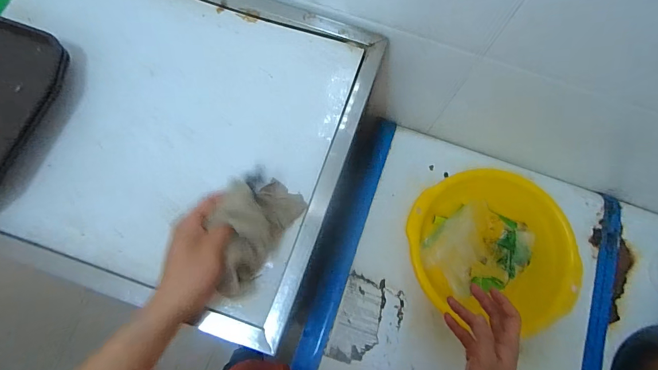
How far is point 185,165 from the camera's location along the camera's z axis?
1.702 feet

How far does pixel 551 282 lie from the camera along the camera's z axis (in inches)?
26.44

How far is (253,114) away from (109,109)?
0.208 metres

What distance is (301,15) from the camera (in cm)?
58.2

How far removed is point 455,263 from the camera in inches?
26.87

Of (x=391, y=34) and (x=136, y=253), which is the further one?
(x=391, y=34)

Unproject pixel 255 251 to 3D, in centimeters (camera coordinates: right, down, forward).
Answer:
(-8.9, 8.0, 43.5)

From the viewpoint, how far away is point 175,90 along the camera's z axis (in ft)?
1.787

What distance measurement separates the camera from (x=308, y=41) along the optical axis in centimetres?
58.5

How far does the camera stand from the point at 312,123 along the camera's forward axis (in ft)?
1.769

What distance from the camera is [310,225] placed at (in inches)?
19.34

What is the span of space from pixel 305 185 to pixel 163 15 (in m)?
0.363

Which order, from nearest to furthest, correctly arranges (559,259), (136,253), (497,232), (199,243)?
1. (199,243)
2. (136,253)
3. (559,259)
4. (497,232)

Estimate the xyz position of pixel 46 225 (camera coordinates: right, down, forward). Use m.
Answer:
(-0.381, 0.054, 0.487)

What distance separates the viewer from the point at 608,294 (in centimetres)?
72.7

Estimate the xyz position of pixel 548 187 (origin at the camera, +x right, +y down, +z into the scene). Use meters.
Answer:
(0.489, 0.004, 0.806)

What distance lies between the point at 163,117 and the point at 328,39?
0.932ft

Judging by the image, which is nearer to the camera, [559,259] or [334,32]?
[334,32]

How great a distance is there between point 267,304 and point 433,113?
492mm

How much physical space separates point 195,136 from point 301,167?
0.536ft

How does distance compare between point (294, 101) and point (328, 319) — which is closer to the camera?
point (294, 101)

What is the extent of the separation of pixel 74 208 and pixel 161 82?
216 millimetres

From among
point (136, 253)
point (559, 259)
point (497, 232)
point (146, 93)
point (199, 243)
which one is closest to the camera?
point (199, 243)
